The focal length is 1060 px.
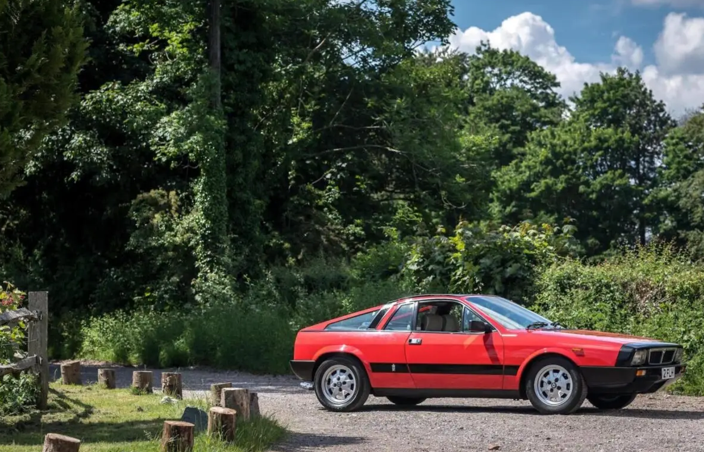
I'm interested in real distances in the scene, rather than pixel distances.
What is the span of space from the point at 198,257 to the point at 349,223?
10597mm

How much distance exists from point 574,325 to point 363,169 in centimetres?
2093

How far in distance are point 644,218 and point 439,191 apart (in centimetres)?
2492

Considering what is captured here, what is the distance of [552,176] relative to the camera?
60.4 metres

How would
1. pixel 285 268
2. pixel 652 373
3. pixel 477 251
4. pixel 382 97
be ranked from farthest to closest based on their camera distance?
pixel 382 97
pixel 285 268
pixel 477 251
pixel 652 373

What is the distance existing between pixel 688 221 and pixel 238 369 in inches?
1606

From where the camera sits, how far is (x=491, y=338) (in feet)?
44.5

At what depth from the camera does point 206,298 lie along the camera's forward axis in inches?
1092

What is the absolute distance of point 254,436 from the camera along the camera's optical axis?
10.6 meters

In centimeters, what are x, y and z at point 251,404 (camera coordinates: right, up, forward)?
(-114, -202, 1201)

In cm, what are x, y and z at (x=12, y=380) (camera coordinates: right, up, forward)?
(-415, -190, 1300)

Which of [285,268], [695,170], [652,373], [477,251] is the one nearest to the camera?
[652,373]

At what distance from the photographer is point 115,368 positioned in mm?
24212

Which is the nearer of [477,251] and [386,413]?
[386,413]

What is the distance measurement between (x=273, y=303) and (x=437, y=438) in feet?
48.0

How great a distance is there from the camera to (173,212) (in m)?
30.3

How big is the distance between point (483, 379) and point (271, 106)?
23274 millimetres

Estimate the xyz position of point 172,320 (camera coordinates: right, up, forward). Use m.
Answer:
(-4.40, -2.32, 25.96)

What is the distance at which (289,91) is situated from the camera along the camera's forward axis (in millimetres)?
35832

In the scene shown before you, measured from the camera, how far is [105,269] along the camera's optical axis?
31.5 meters

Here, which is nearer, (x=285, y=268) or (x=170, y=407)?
(x=170, y=407)

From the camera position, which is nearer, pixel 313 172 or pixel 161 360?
pixel 161 360

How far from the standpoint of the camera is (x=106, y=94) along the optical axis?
29425 millimetres
